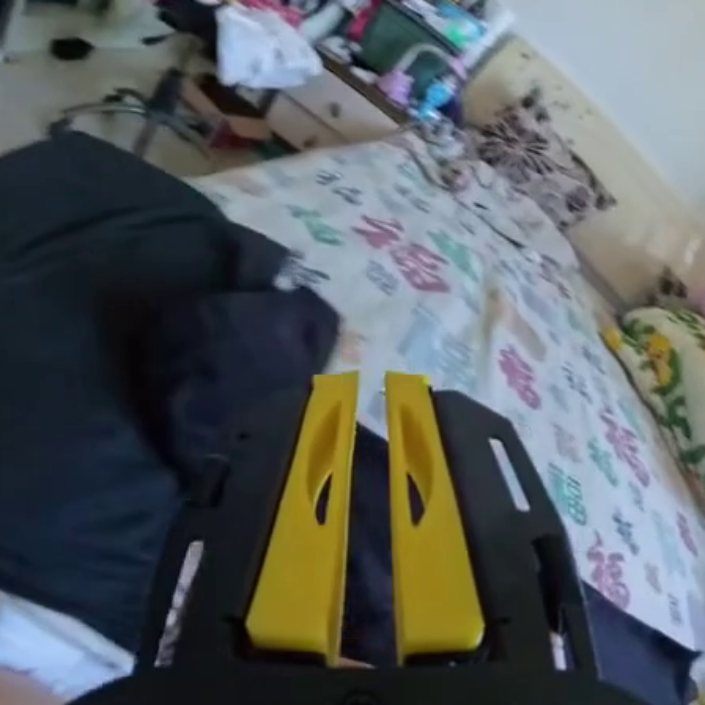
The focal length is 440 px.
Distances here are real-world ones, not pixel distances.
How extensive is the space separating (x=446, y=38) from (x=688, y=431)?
158.8 centimetres

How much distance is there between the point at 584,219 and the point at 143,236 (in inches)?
72.01

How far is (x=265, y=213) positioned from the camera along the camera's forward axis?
547 millimetres

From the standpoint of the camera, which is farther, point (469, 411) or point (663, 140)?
point (663, 140)

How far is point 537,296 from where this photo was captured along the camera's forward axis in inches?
42.35

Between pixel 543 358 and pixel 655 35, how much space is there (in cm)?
172.8

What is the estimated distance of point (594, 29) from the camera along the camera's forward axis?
1.400 metres

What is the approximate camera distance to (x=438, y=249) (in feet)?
2.737

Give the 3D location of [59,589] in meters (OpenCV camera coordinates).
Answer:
(-0.132, 0.104, 0.155)

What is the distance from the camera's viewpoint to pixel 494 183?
138.5 centimetres

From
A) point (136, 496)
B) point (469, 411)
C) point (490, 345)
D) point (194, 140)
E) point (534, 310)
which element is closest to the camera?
point (469, 411)

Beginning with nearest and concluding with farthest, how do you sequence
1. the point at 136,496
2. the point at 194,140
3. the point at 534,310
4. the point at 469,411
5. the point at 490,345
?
the point at 469,411
the point at 136,496
the point at 490,345
the point at 534,310
the point at 194,140

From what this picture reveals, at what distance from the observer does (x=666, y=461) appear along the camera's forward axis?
96.3 centimetres

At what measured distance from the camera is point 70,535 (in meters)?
0.163

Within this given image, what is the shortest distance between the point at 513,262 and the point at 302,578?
121.3 cm

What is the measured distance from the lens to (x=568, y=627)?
0.190 ft

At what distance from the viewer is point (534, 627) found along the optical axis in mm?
58

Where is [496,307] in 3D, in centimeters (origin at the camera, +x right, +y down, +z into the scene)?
(27.3, -8.6, 81.0)

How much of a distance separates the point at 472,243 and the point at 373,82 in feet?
2.929

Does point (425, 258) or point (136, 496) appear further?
point (425, 258)

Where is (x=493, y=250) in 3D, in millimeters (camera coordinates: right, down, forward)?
(364, -266, 1096)

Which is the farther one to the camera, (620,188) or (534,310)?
(620,188)

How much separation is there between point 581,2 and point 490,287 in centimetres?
159.8
